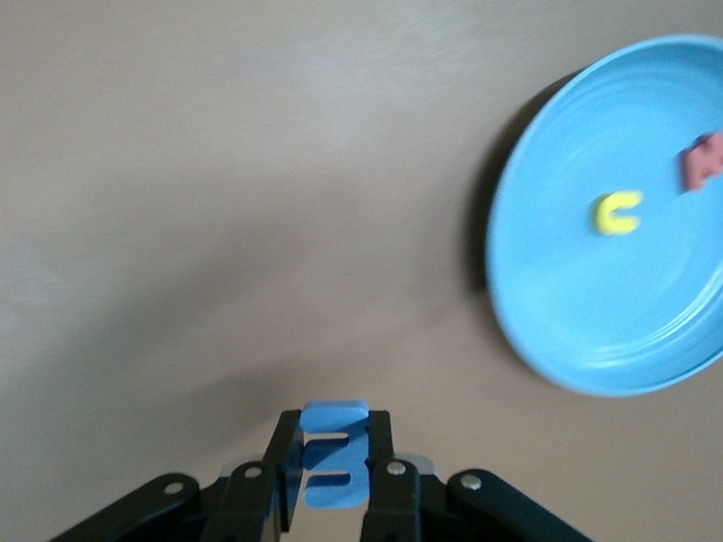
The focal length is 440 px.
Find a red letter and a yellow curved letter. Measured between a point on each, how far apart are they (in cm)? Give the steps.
Red letter: at (703, 163), depth ≈ 24.9 cm
Yellow curved letter: at (607, 212), depth ≈ 24.5 cm
Gap across the image ≈ 6.5 cm
Depth gap = 24.9 − 24.5 = 0.4 cm
Straight-line distance = √(gap across the image² + depth gap²) = √(6.5² + 0.4²) = 6.5 cm
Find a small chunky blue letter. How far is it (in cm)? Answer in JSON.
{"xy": [336, 455], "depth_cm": 14.6}
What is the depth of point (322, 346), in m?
0.246
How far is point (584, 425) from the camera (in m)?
0.291
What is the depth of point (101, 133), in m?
0.203
